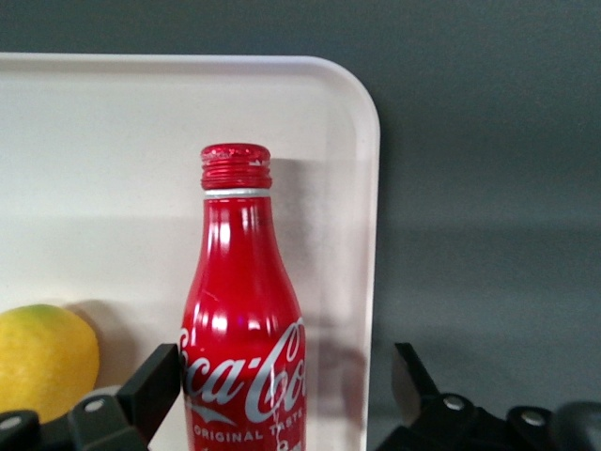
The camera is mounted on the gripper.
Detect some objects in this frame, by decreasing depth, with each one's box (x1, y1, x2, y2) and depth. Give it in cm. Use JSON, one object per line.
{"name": "white tray", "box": [0, 54, 379, 451], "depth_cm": 18.3}
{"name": "yellow lemon", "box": [0, 304, 100, 423], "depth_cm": 15.3}
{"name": "red Coca-Cola bottle", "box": [180, 144, 306, 451], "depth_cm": 12.7}

